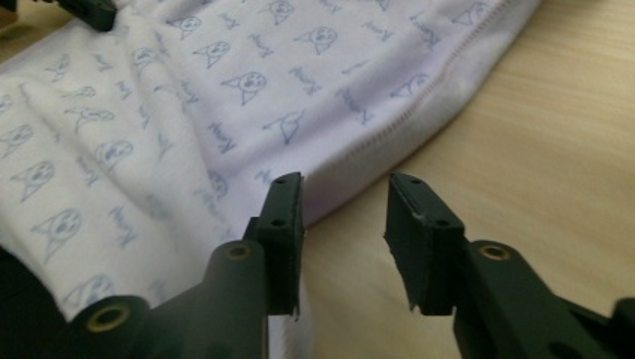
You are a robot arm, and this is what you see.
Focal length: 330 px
I'd like the distance from the camera to the point at (578, 261). ~12.8 centimeters.
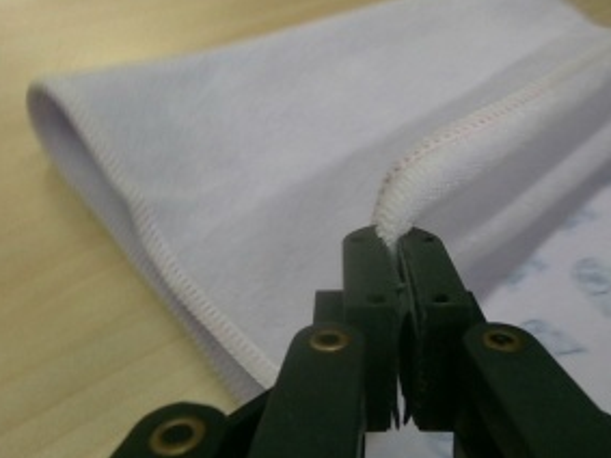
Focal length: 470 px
I'd like the distance from the camera to the point at (39, 46). ~24.9 centimeters.
